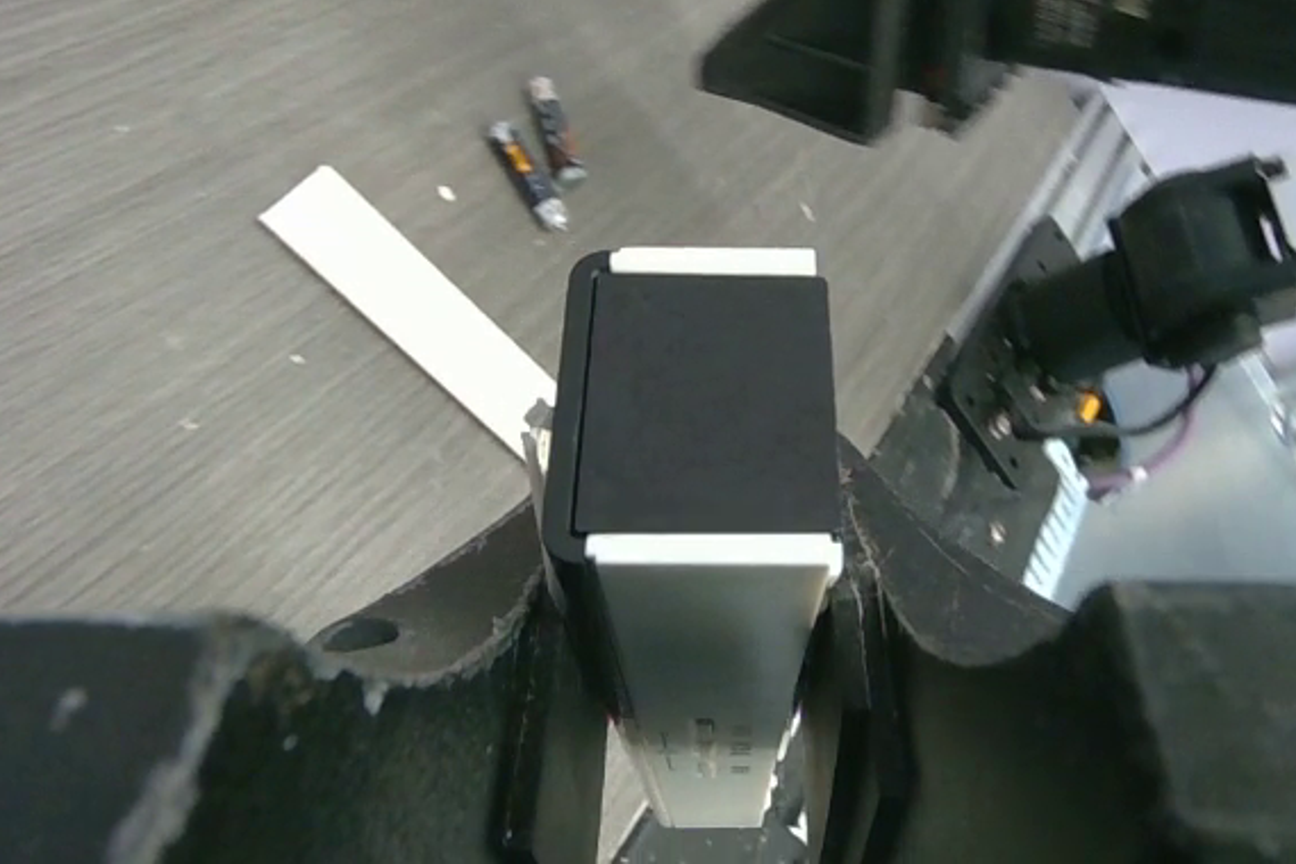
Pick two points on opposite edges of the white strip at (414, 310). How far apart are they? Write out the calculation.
Actual span ≈ 2.8 cm
Edges: (389, 339), (445, 277)
Span in pixels = √((445 − 389)² + (339 − 277)²) = 84 px
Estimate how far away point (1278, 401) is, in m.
0.777
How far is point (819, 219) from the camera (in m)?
0.471
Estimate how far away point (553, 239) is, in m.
0.358
